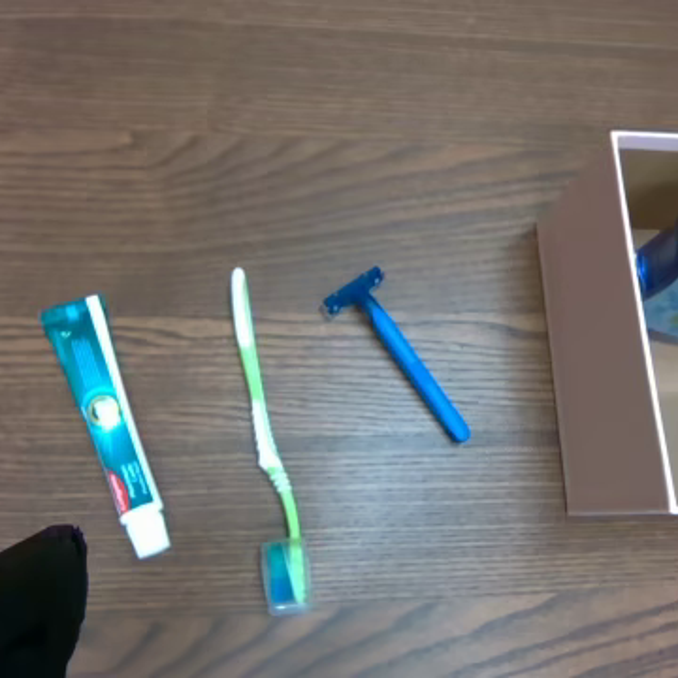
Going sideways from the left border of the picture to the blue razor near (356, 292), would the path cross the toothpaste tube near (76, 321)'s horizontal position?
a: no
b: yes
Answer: b
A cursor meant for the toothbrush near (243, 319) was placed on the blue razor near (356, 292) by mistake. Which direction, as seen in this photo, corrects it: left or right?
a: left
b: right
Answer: a
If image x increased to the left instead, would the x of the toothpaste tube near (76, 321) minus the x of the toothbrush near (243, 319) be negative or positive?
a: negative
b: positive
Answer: b
